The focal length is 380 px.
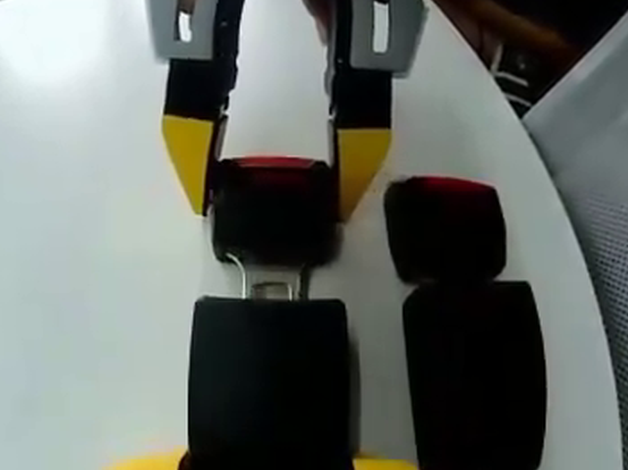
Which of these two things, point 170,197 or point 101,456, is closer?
point 101,456

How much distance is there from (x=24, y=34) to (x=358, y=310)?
1.493ft

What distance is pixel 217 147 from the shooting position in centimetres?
14.2

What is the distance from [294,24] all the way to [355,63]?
203mm

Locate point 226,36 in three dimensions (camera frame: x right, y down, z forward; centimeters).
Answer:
(-3.0, -7.4, 12.4)

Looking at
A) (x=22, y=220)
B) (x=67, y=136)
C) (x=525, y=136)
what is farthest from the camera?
(x=525, y=136)

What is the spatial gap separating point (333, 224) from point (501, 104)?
20.0cm

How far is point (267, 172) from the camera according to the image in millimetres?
149

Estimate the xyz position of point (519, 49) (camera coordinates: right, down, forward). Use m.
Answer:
(0.417, -0.371, 0.607)

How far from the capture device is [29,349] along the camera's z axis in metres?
0.120

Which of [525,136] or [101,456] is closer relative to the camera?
[101,456]

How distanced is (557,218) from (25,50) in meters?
0.471

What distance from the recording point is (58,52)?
0.843 feet

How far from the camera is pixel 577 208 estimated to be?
20.8 centimetres

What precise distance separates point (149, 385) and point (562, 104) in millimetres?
304

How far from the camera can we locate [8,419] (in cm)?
10.2

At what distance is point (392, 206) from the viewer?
161 millimetres

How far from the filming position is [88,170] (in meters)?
0.177

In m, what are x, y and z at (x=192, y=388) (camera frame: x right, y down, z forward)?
(-0.033, 0.042, 0.094)

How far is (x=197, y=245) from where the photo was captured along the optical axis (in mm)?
159

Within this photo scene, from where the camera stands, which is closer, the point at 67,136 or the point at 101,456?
the point at 101,456

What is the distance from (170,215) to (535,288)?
0.184 meters

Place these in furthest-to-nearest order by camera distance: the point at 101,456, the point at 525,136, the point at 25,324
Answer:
the point at 525,136 → the point at 25,324 → the point at 101,456
